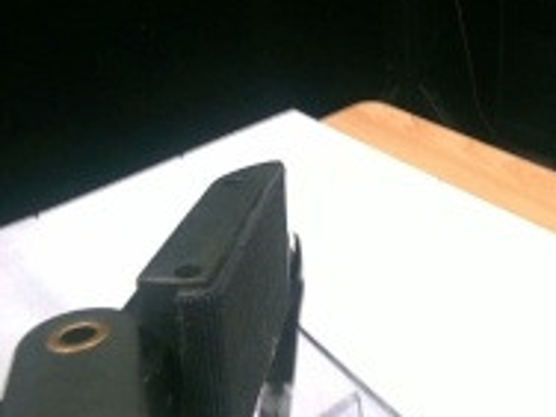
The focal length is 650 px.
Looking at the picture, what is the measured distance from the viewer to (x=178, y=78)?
117.5 centimetres

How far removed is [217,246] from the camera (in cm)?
7.8

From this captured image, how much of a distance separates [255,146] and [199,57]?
645 mm

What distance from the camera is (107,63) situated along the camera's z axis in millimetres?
1080

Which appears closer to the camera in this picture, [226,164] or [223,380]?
[223,380]

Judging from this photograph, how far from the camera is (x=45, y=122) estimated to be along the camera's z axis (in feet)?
3.427

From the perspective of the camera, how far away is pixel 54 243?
499 millimetres

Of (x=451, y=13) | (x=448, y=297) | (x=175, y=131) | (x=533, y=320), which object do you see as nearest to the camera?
(x=533, y=320)

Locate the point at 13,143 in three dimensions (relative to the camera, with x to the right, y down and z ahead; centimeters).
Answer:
(-38.2, -9.8, 102.2)

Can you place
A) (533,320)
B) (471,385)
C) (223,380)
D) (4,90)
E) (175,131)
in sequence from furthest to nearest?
(175,131) → (4,90) → (533,320) → (471,385) → (223,380)

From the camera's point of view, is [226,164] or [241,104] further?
[241,104]

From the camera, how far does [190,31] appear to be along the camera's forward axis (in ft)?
3.796

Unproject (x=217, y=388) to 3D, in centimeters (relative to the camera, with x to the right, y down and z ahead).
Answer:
(-0.6, 1.9, 7.3)

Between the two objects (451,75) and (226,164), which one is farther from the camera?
(451,75)

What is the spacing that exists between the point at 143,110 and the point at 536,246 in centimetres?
85.7

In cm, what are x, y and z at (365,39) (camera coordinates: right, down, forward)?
(20.0, -38.5, 144.0)

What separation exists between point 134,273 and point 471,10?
127.0cm

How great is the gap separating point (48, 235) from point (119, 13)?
65.0 cm

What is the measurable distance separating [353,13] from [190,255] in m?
1.397

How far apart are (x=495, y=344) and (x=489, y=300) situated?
0.122ft

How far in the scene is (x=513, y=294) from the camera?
38.3 cm

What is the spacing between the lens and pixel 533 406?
0.315 m

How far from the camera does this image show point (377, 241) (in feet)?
1.474
